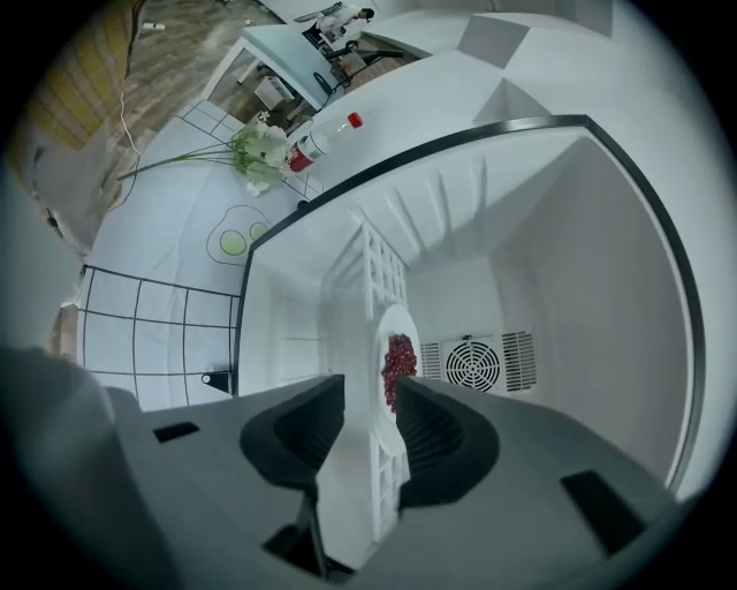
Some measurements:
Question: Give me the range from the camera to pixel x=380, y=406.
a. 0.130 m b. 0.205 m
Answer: a

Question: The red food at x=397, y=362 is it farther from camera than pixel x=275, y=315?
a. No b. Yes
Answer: a

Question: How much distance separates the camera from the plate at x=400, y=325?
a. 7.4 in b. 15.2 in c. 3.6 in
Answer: a

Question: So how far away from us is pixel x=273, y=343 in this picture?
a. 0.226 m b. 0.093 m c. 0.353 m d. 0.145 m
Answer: a

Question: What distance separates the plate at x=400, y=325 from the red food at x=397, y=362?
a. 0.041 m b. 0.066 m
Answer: a

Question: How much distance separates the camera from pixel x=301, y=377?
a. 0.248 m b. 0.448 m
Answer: a

